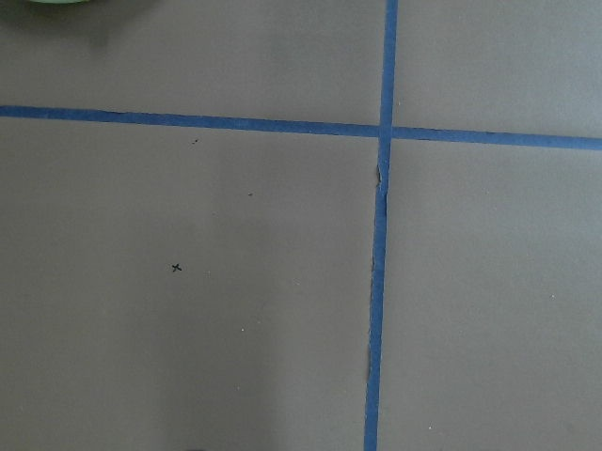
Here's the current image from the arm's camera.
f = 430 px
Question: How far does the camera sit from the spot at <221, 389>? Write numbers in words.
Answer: Fourteen inches.

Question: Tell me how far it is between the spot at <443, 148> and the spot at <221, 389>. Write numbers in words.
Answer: Eleven inches.

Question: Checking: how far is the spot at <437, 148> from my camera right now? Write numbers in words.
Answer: Fourteen inches.

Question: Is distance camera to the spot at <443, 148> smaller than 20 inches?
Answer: Yes.

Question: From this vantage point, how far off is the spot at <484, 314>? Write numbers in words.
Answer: Fourteen inches.

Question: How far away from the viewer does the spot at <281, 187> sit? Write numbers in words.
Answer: Fourteen inches.

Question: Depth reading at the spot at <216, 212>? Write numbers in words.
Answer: Fourteen inches.

